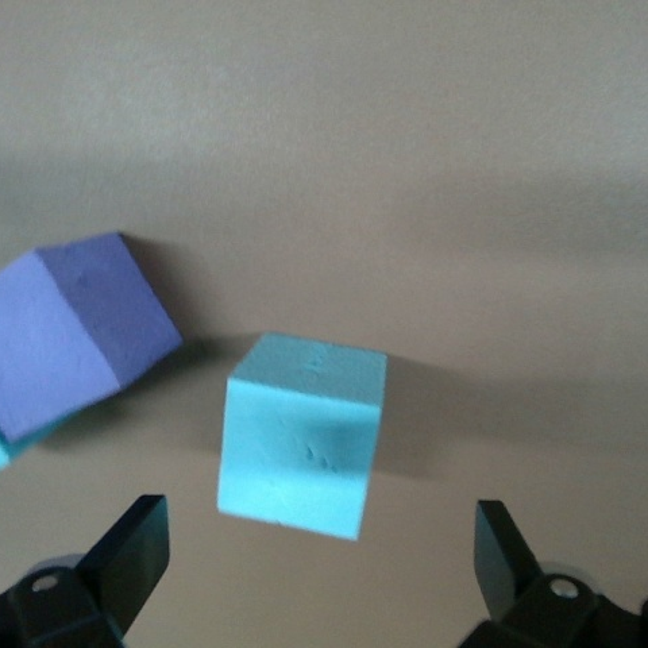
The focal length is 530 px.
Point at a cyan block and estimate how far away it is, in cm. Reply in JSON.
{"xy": [304, 435], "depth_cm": 19.8}
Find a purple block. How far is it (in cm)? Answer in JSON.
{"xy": [56, 331], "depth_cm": 19.5}
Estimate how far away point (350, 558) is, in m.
0.29
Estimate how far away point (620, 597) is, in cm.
27.7
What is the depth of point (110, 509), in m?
0.29
